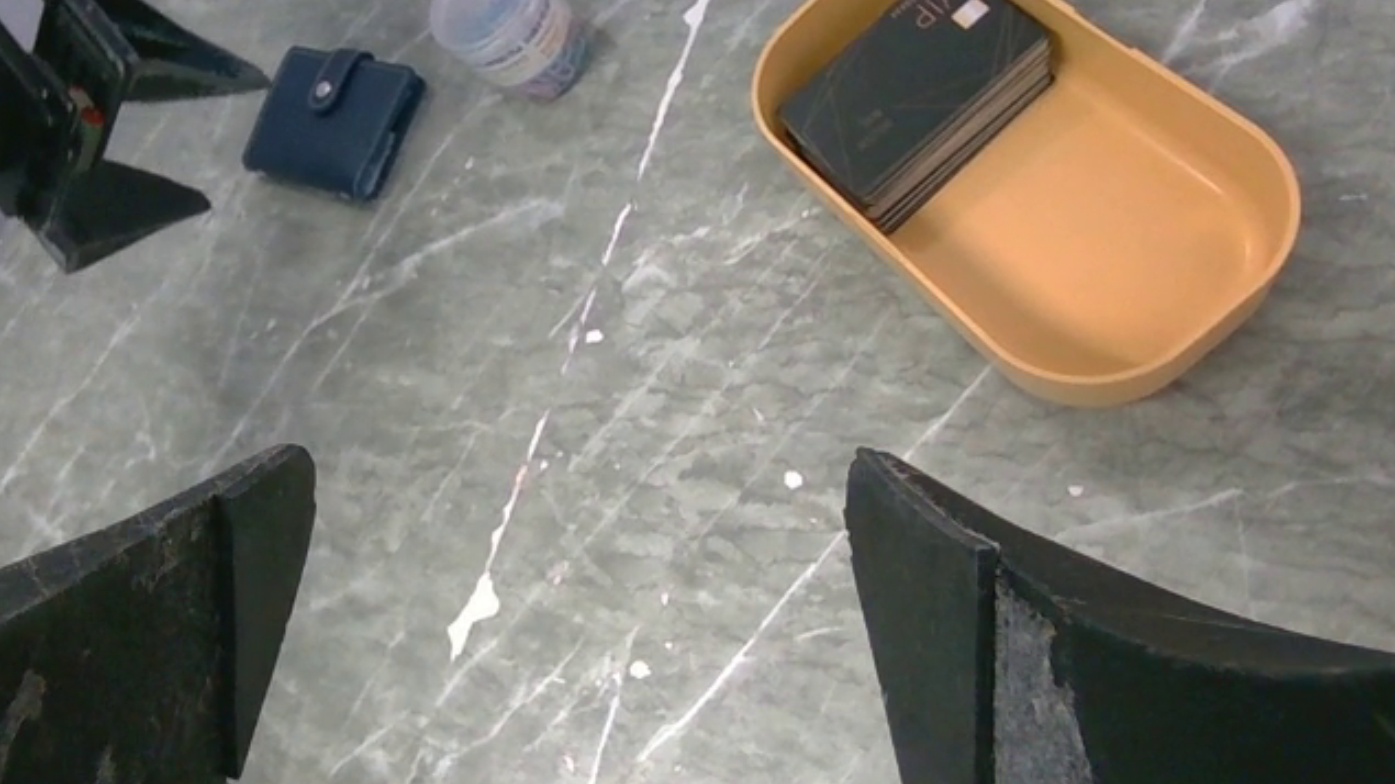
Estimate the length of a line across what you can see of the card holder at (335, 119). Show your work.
Physical size ≈ 8.1 cm
Edge pixels: (307, 184), (364, 51)
Size in pixels = √((364 − 307)² + (184 − 51)²) = 145 px
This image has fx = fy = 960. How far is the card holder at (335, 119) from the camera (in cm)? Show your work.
Distance = focal length × physical size / size in pixels = 960 × 8.1 / 145 = 53.6 cm
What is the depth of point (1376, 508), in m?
0.28
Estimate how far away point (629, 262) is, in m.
0.43
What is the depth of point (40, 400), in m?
0.61
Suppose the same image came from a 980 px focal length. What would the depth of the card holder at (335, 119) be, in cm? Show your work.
Distance = focal length × physical size / size in pixels = 980 × 8.1 / 145 = 54.7 cm
